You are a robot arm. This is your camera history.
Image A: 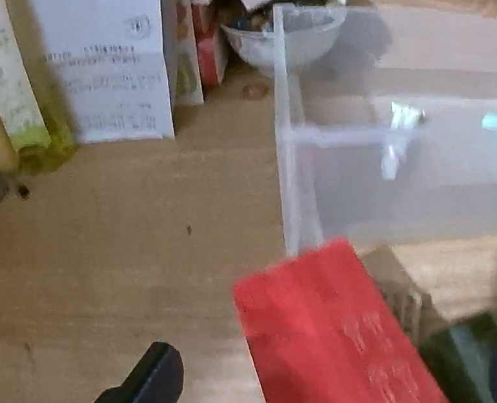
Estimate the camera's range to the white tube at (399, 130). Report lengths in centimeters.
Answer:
About 14.2 cm
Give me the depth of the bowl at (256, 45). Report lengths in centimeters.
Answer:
About 29.5 cm
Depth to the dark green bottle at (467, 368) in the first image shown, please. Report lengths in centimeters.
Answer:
About 10.9 cm
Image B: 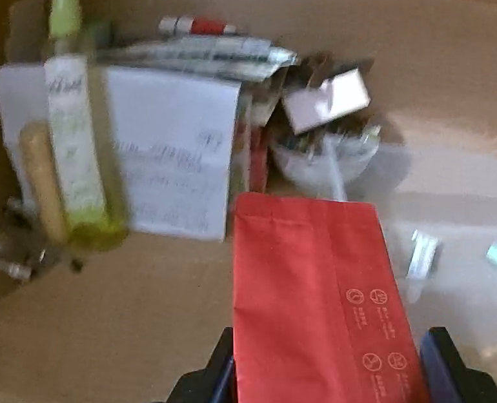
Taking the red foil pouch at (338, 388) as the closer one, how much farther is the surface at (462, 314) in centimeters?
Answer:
About 10.5 cm
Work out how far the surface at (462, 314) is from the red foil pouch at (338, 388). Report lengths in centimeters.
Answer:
About 14.6 cm
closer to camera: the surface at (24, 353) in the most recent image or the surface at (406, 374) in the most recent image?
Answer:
The surface at (406, 374) in the most recent image
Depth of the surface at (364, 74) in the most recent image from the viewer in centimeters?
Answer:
About 39.0 cm
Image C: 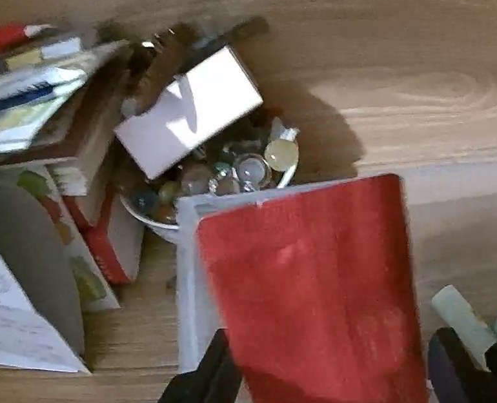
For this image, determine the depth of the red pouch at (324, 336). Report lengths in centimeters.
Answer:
About 10.0 cm
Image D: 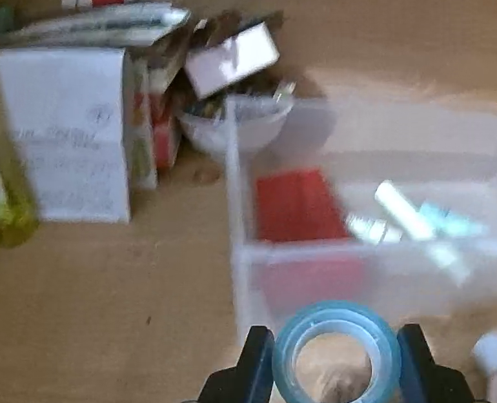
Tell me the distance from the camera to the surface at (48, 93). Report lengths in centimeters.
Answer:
About 24.0 cm
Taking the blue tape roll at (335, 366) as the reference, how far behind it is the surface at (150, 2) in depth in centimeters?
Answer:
About 14.1 cm
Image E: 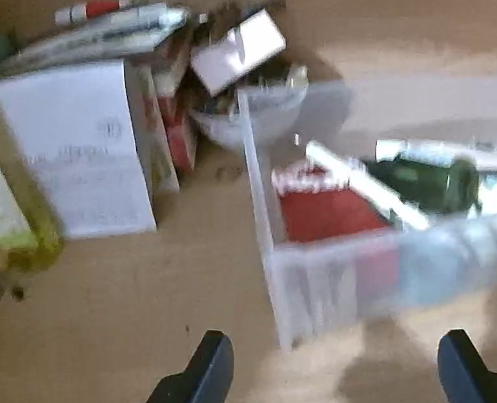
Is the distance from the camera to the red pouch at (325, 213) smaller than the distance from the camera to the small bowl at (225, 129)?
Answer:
Yes
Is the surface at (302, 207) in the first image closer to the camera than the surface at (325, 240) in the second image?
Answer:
No
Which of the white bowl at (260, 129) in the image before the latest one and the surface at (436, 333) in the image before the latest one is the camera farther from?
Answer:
The white bowl at (260, 129) in the image before the latest one
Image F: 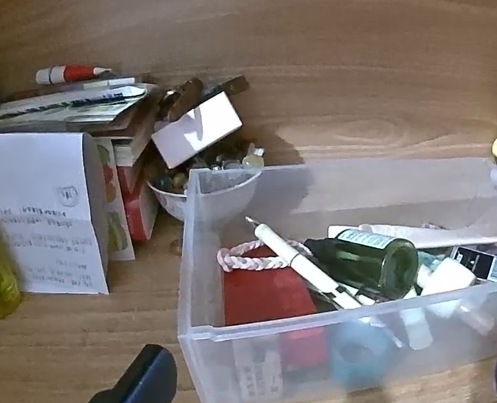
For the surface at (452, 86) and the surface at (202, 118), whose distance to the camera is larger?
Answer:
The surface at (452, 86)
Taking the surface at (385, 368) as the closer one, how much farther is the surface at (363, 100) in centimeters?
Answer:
About 19.5 cm
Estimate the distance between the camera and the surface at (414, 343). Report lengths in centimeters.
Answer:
About 18.4 cm
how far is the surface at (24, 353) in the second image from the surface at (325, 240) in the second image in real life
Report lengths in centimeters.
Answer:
About 22.6 cm
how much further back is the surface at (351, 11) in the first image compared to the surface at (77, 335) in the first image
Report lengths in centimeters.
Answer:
About 6.9 cm
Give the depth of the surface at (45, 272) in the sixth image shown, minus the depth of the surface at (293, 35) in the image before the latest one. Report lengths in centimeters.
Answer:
-6.5 cm
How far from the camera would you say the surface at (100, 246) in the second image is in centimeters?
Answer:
About 31.7 cm
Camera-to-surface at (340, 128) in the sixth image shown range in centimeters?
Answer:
About 40.5 cm
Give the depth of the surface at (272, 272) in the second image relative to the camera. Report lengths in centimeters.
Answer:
About 12.2 cm
